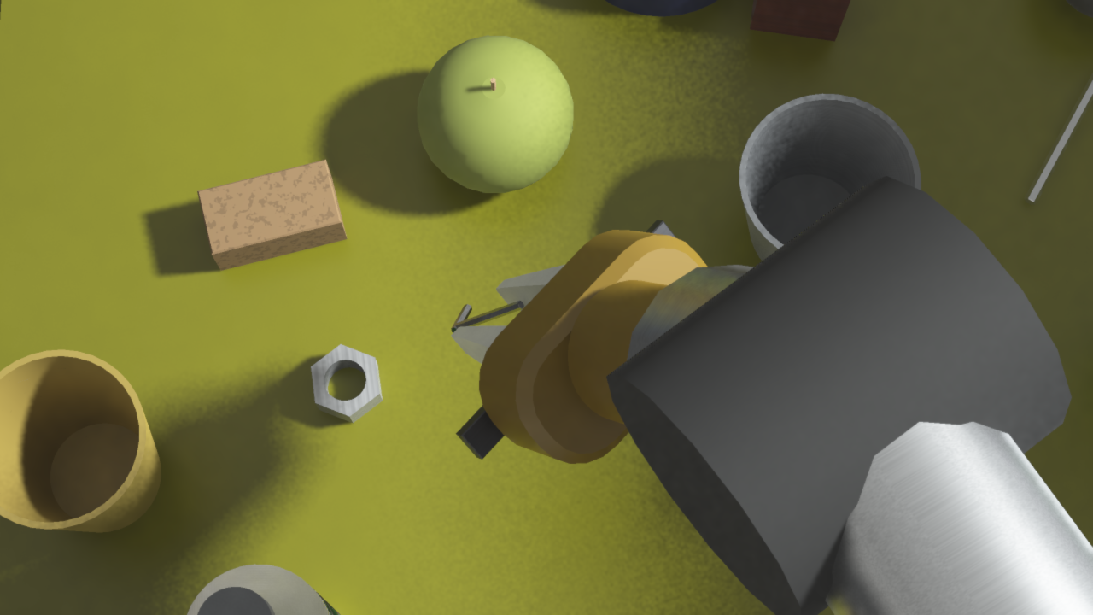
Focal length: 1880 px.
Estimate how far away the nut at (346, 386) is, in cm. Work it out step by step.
True span ≈ 3.9 cm
Edges: (341, 345), (351, 422)
Apparent span = sqrt((351 - 341)^2 + (422 - 345)^2) = 78 px
Distance from the camera = focal length * true span / apparent span = 1880 * 3.9 / 78 = 94.0 cm
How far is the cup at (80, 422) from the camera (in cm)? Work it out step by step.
True span ≈ 8.1 cm
Edges: (80, 352), (80, 530)
Apparent span = 530 - 352 = 178 px
Distance from the camera = focal length * true span / apparent span = 1880 * 8.1 / 178 = 85.6 cm
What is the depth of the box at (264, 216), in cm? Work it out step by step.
True span ≈ 6.6 cm
Edges: (206, 231), (336, 199)
Apparent span = sqrt((336 - 206)^2 + (231 - 199)^2) = 134 px
Distance from the camera = focal length * true span / apparent span = 1880 * 6.6 / 134 = 92.6 cm
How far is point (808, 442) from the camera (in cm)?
56.5
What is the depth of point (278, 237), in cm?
93.7
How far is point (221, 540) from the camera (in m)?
0.928
